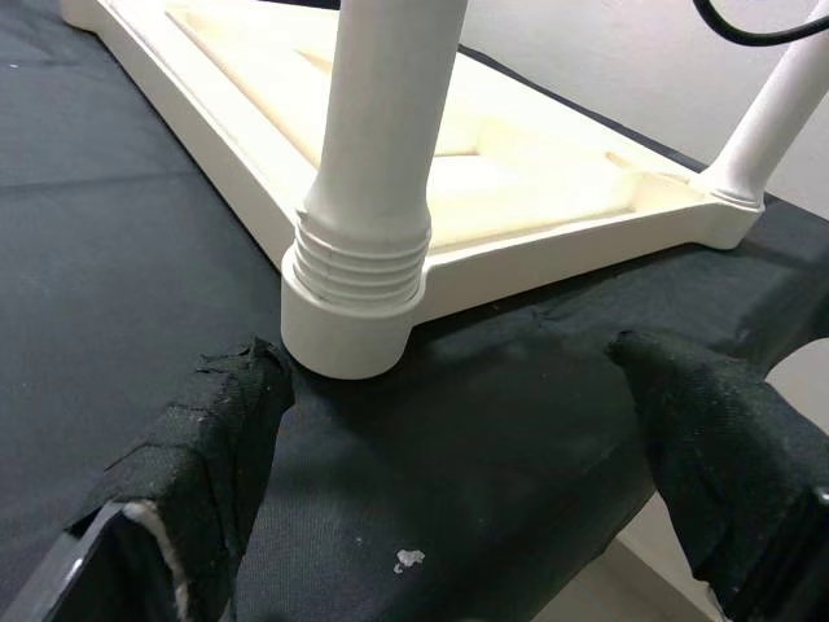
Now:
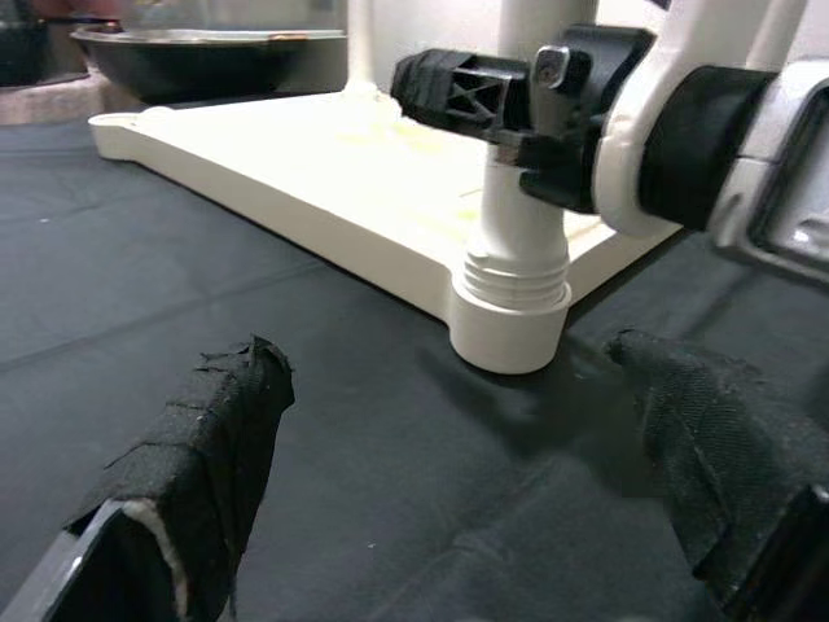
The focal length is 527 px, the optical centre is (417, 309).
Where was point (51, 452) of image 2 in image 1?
out of view
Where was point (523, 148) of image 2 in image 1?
moved
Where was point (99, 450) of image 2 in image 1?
[28, 287]
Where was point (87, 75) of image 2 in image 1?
out of view
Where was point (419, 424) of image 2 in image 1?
hidden
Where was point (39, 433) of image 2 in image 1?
out of view
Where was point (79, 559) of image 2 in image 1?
on the gripper
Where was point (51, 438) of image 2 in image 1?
out of view
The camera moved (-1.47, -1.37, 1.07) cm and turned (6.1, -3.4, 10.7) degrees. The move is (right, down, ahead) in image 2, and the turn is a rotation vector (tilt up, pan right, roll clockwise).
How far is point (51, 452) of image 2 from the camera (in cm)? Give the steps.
In image 1: out of view, so can't triangulate
Estimated depth: about 20.1 cm
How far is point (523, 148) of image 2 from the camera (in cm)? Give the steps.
In image 1: it moved, so can't triangulate
Estimated depth: about 16.3 cm
